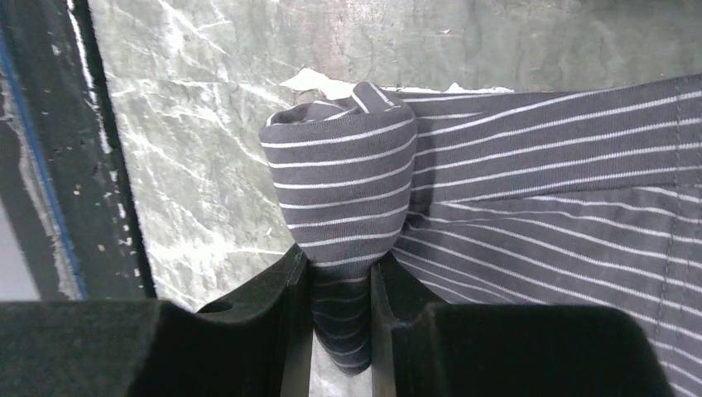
Can you tell how far point (567, 62) is from the camera?
A) 19.3 centimeters
B) 10.9 centimeters
C) 6.1 centimeters

B

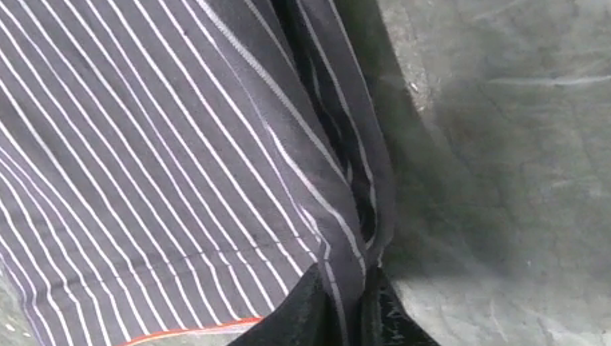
Can you tell how far point (133, 140) is from the camera?
A) 8.0 centimeters
B) 16.7 centimeters

B

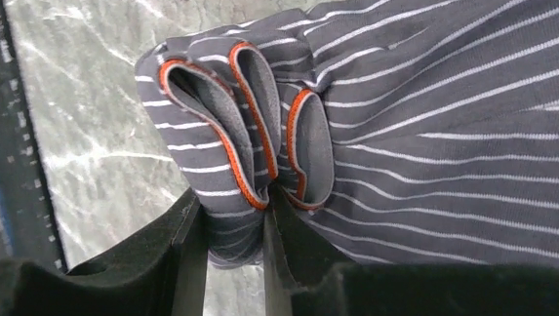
Can you tell how far point (542, 0) is from the camera?
A) 9.5 centimeters
B) 15.6 centimeters
C) 5.8 centimeters
D) 3.5 centimeters

A

